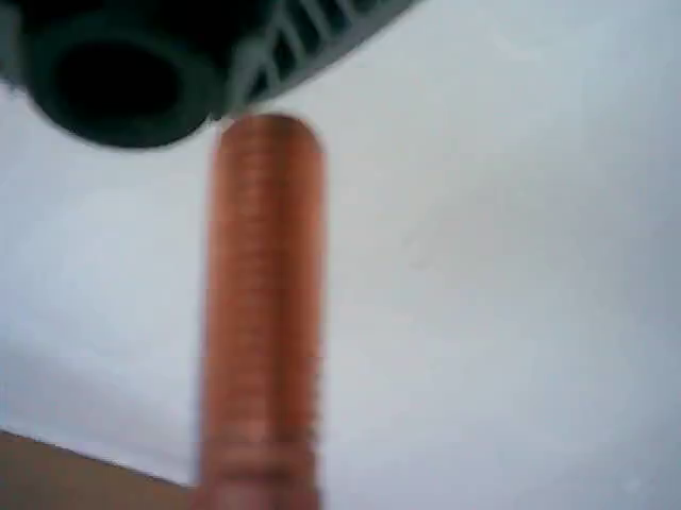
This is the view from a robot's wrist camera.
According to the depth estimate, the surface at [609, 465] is 20 centimetres from the camera.
